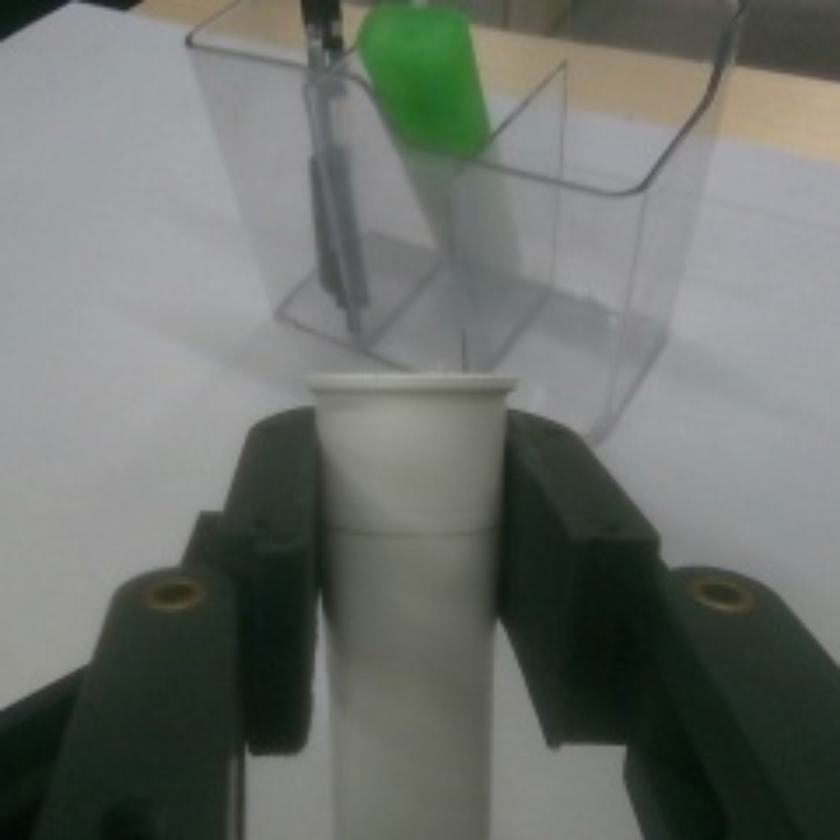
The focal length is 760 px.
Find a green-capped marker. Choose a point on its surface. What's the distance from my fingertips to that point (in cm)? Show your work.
Where the fingertips would meet: at (399, 464), depth: about 11.2 cm
Green-capped marker: at (428, 85), depth: about 16.8 cm
Ahead = object depth - fingertip depth = 16.8 - 11.2 = 5.6 cm
Right of the fingertips: about 1.1 cm
Down from the fingertips: about -8.0 cm
Straight-line distance = sqrt(ahead^2 + right^2 + down^2) = sqrt(5.6^2 + 1.1^2 + (-8.0)^2) = 9.8 cm
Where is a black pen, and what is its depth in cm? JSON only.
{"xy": [334, 194], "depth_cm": 21.1}
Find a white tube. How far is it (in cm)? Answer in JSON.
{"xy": [411, 526], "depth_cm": 7.7}
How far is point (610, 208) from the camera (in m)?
0.163
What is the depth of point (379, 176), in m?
0.196
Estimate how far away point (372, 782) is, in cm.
7.7
